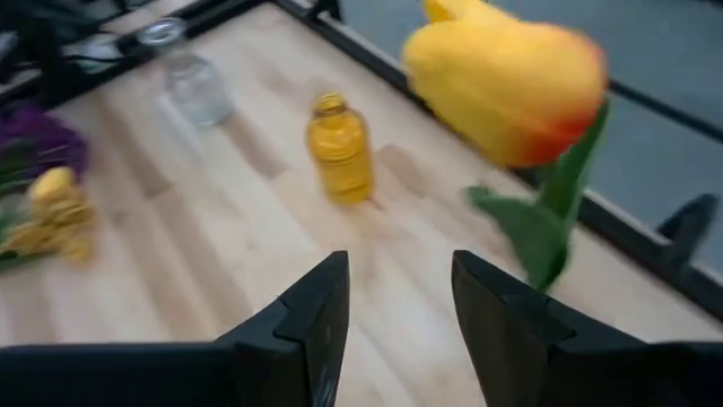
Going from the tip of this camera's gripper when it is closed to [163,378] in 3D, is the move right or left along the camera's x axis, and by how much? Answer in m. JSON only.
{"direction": "left", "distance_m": 0.030}

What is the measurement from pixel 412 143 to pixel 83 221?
1.394 feet

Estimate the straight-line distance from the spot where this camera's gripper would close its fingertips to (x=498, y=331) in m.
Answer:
0.039

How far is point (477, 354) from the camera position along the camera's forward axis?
8.8 cm

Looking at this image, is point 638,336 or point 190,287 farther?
point 190,287

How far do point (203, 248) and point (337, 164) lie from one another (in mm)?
185

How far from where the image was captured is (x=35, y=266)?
1.388 ft

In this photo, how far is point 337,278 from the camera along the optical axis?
0.084 m

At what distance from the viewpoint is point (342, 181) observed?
396 mm

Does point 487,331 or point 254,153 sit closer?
point 487,331

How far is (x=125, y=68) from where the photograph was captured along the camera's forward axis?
2.036ft

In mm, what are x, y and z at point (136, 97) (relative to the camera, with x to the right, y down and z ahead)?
(-367, -170, 578)

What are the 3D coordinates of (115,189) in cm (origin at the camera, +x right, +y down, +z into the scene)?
(-33.0, -2.0, 47.8)

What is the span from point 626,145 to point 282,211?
5.233 feet

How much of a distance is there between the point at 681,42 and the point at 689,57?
113 mm

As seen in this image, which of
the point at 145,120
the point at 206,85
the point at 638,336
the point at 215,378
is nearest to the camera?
the point at 215,378

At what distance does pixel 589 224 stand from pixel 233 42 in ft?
2.003

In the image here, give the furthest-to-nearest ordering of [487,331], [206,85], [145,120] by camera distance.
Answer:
[145,120] > [206,85] > [487,331]

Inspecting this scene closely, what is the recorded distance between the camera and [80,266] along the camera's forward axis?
1.370 ft

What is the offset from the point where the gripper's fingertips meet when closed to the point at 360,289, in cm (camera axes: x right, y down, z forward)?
(-1.7, 6.8, 26.4)

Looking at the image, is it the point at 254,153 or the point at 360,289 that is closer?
the point at 360,289

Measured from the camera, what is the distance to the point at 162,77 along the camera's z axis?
1.976 feet

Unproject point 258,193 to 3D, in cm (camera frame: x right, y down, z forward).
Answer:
(-13.4, -1.4, 45.2)

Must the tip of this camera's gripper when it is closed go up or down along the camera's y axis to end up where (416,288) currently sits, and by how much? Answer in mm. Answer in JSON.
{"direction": "down", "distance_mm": 65}

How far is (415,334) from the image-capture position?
34.5 centimetres

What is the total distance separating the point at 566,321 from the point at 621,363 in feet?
0.071

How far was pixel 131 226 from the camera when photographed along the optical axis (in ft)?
1.451
